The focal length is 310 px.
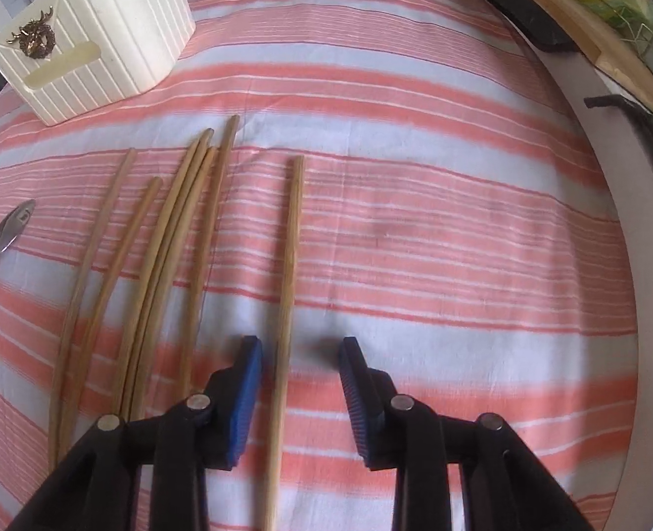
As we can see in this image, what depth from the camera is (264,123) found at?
0.163 m

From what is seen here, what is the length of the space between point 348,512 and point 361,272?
0.110 m

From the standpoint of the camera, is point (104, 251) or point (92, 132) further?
point (92, 132)

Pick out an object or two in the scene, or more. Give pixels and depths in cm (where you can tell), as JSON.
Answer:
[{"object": "holder", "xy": [96, 30]}, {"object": "lone chopstick", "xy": [289, 268], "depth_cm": 13.5}]

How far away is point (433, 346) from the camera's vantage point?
0.124 meters

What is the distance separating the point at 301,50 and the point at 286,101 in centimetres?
6.2

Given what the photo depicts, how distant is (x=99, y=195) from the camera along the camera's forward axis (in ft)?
0.489

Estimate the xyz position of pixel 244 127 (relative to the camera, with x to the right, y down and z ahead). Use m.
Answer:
(-0.047, -0.082, 0.162)

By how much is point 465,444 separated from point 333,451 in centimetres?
6.2

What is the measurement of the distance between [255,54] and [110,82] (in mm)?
117

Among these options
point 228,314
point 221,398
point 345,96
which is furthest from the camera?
point 345,96

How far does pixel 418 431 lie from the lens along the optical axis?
6.8cm

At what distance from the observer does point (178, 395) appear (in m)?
0.116

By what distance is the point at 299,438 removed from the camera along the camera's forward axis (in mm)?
112

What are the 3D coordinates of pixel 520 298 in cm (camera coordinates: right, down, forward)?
(9.9, 1.7, 13.0)

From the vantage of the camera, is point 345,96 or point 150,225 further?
point 345,96

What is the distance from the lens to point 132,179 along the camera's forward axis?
152 millimetres

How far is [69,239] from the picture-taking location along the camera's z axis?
14.0 centimetres
